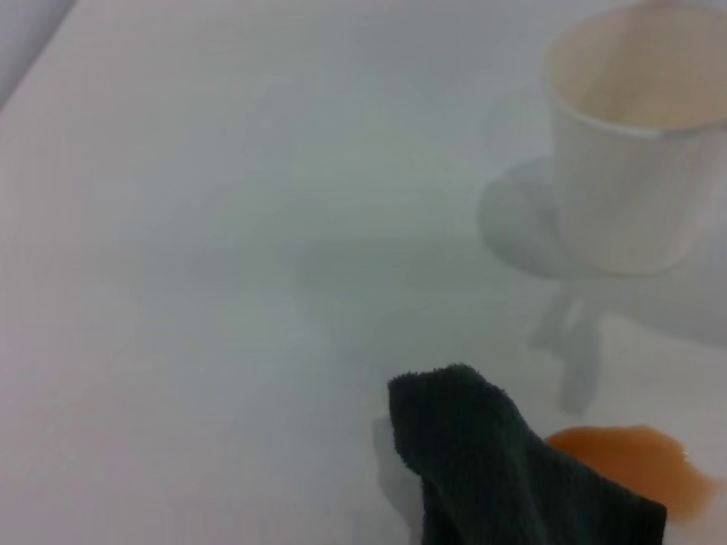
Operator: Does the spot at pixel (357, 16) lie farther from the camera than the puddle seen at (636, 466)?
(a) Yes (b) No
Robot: (a)
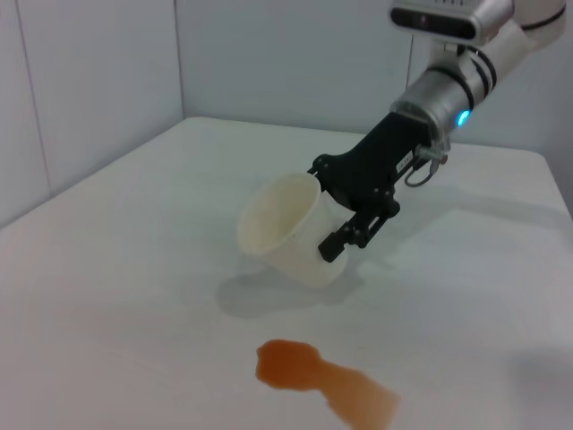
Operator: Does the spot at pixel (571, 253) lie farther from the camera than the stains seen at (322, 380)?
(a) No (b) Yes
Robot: (b)
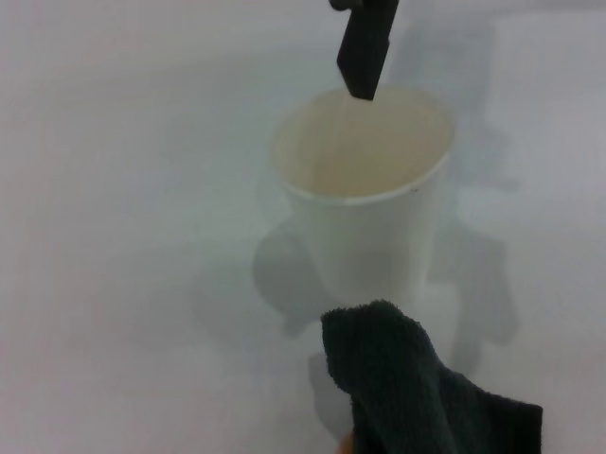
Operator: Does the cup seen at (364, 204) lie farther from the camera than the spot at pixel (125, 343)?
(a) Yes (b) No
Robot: (b)
